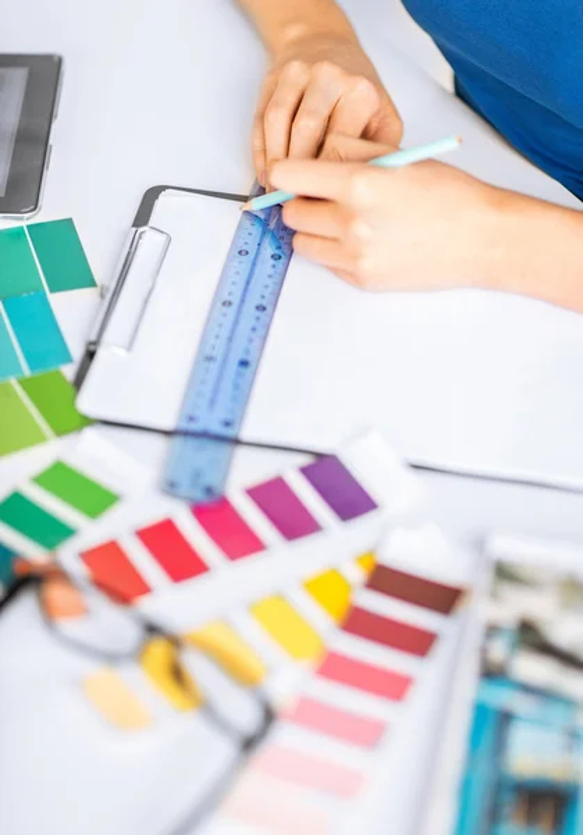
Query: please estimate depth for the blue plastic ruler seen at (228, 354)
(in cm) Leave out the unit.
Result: 104.2
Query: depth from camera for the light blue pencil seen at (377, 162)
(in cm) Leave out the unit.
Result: 105.1
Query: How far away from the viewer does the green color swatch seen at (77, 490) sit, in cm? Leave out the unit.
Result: 97.7
